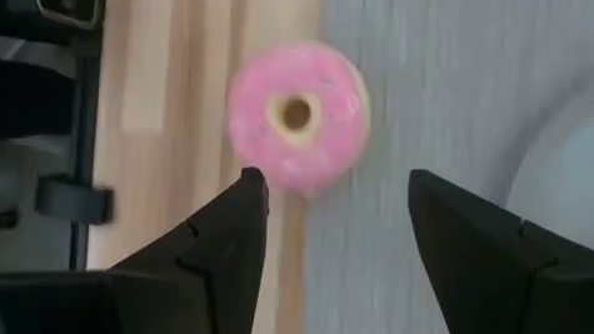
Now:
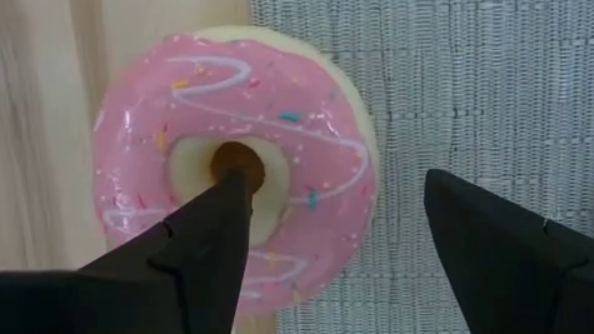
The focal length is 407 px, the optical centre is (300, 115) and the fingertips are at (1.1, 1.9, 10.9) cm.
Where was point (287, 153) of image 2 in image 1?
[321, 100]
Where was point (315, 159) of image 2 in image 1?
[334, 103]
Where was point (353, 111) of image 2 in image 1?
[355, 83]
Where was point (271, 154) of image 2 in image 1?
[314, 100]
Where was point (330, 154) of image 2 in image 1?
[342, 101]
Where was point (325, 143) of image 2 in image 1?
[340, 96]
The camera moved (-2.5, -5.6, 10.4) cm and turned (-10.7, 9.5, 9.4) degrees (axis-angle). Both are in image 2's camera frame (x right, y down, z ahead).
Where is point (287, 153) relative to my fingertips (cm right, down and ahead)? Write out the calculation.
Match in image 1: (321, 100)
Lens distortion: small
Without the rotation = (321, 100) rotated by (10.7, -9.5, -9.4) degrees = (244, 25)
Disparity in y = 25 - 153 = -128 px
Pixels from centre = 25 - 115 = -90 px
Depth = (focal length × move down - pixels from centre × move ahead) / disparity = (407 × (-5.6) - (-90) × 10.4) / (-128) = (-2279.2 - (-936)) / (-128) = -1343.2 / (-128) = 10.5 cm
Right of the camera = (x - centre x) × depth / focal length = (287 - 300) × 10.5 / 407 = -0.3 cm
Down from the camera = (y - centre y) × depth / focal length = (153 - 115) × 10.5 / 407 = 1.0 cm
Offset = (right, down, depth) - fingertips = (-0.3, 1.0, 10.5) - (1.1, 1.9, 10.9) = (-1.4, -0.9, -0.4) cm
Would the fingertips close on that exact spot? yes
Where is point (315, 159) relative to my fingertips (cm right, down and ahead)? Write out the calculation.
Match in image 1: (334, 103)
Lens distortion: small
Without the rotation = (334, 103) rotated by (10.7, -9.5, -9.4) degrees = (258, 26)
Disparity in y = 26 - 159 = -133 px
Pixels from centre = 26 - 115 = -89 px
Depth = (focal length × move down - pixels from centre × move ahead) / disparity = (407 × (-5.6) - (-89) × 10.4) / (-133) = (-2279.2 - (-925.6)) / (-133) = -1353.6 / (-133) = 10.2 cm
Right of the camera = (x - centre x) × depth / focal length = (315 - 300) × 10.2 / 407 = 0.4 cm
Down from the camera = (y - centre y) × depth / focal length = (159 - 115) × 10.2 / 407 = 1.1 cm
Offset = (right, down, depth) - fingertips = (0.4, 1.1, 10.2) - (1.1, 1.9, 10.9) = (-0.7, -0.8, -0.7) cm
Would the fingertips close on that exact spot? yes
